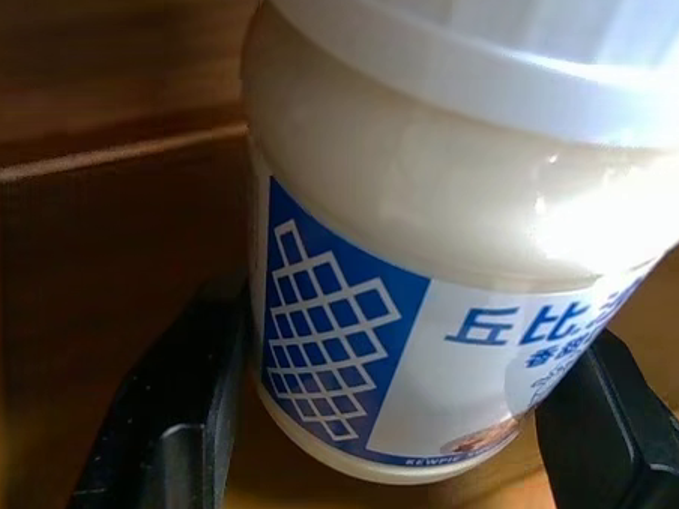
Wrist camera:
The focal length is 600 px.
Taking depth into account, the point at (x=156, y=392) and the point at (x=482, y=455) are 5 cm apart.
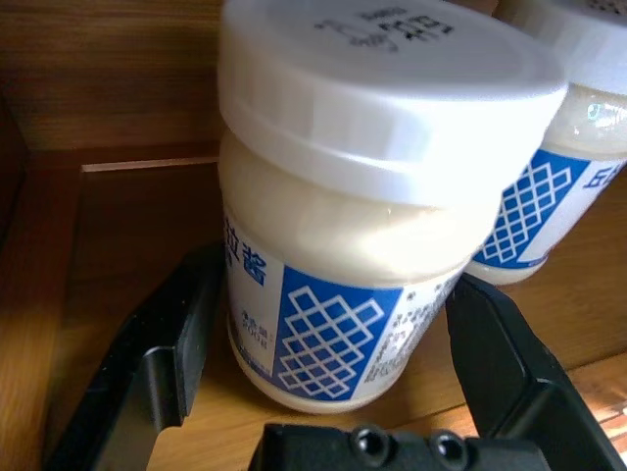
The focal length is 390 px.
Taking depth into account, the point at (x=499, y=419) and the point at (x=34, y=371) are 12 cm apart.
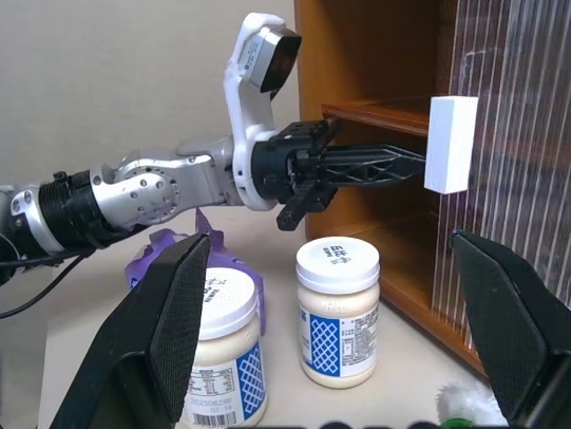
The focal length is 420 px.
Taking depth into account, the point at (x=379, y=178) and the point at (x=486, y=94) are 8 cm apart.
